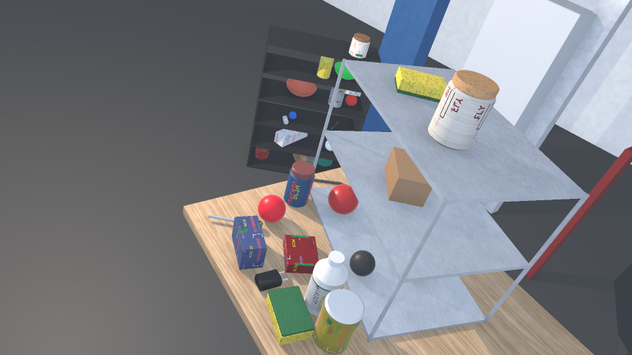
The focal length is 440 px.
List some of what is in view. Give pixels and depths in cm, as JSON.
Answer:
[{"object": "jar", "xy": [463, 109], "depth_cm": 69.8}, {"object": "box", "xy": [249, 242], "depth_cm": 90.4}, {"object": "ball", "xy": [362, 263], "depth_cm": 93.8}]

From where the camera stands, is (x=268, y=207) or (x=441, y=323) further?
(x=268, y=207)

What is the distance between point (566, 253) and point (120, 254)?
94.62 inches

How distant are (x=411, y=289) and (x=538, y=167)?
383 mm

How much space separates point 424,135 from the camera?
30.06 inches

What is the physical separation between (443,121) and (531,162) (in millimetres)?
188

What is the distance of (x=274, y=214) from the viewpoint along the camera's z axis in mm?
1010

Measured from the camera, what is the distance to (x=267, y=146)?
2.45 metres

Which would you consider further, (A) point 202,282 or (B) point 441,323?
(A) point 202,282

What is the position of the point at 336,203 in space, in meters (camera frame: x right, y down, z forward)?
(0.051, 0.064, 1.077)

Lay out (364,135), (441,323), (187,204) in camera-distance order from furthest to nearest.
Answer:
(187,204), (364,135), (441,323)

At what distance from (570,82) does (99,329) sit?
236.3 cm

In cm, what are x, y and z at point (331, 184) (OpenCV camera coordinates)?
(4.3, 1.9, 121.9)

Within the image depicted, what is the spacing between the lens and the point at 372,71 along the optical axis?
0.93 m

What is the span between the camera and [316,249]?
38.55 inches

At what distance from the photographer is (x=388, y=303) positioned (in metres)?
0.78

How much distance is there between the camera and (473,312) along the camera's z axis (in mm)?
966

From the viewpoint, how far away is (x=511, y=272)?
2332 mm
